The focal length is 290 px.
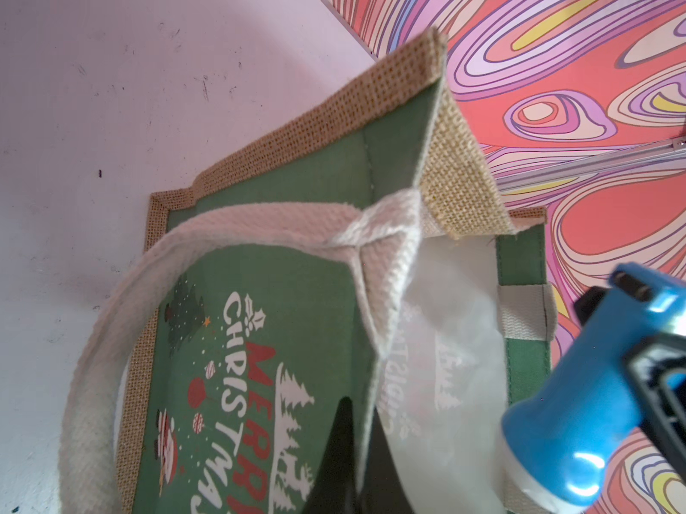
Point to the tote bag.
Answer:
(278, 337)

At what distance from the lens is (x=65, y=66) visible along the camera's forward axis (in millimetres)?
205

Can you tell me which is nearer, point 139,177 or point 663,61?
point 139,177

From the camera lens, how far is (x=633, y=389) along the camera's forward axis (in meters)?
0.123

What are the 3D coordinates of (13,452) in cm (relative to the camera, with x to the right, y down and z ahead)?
(-19.6, 10.9, 17.8)

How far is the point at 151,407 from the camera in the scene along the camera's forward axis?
19.7 cm

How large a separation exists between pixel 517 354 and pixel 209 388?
0.219 m

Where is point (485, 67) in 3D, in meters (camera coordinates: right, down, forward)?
(0.271, -0.337, 0.530)

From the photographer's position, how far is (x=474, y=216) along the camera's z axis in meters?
0.146

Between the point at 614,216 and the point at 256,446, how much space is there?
3.000 ft

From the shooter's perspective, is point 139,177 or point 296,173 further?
point 139,177

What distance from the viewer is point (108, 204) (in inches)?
8.55

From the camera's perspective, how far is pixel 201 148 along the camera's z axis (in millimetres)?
268

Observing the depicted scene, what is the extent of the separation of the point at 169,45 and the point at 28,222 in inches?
6.91

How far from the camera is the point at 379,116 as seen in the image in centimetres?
7.9

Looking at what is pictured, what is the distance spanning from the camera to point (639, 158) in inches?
25.17

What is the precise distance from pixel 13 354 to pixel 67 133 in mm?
138
